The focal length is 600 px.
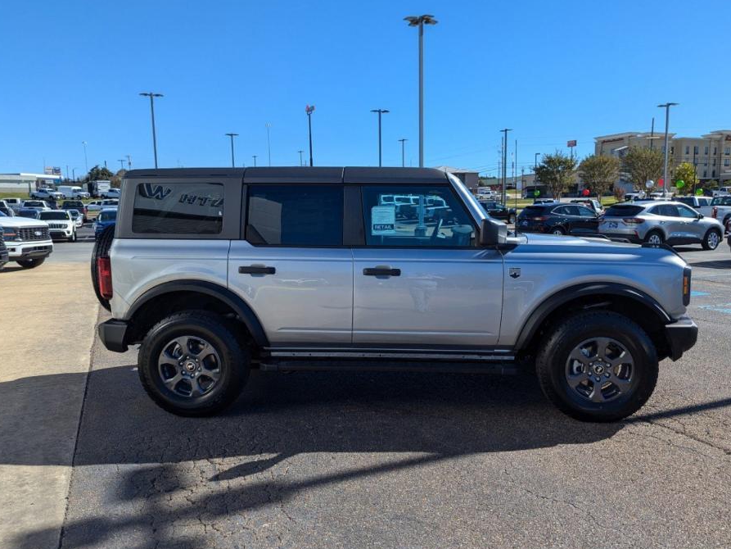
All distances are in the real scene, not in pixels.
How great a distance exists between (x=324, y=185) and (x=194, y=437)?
2.09m

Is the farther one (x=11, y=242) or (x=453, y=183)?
(x=11, y=242)

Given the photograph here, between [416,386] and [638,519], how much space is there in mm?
2548

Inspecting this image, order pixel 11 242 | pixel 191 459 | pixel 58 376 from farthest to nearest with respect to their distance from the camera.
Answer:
pixel 11 242, pixel 58 376, pixel 191 459

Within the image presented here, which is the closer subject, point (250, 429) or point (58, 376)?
point (250, 429)

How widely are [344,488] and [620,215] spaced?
17.7 metres

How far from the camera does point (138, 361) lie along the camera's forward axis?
465 cm

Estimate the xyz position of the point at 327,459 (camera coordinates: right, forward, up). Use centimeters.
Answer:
(-25, 396, -121)

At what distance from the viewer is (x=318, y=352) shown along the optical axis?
468 cm

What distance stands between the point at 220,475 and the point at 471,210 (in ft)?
8.29

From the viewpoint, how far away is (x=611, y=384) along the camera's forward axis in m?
4.45

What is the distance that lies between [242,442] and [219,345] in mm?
760

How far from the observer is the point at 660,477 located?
3.61 meters

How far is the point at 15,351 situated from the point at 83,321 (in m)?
1.81

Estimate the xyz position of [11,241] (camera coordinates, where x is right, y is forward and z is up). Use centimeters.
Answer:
(-841, 1467, 79)

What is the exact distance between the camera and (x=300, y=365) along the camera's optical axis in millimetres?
4592

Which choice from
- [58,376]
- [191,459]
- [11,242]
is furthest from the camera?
[11,242]

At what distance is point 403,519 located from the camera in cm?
320

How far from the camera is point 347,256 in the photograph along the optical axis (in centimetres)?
454

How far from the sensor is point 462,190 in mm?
4585

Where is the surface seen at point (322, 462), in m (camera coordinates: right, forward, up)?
(-0.27, 3.91, -1.22)

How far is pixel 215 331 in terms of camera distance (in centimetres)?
456

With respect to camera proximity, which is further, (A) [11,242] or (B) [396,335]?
(A) [11,242]
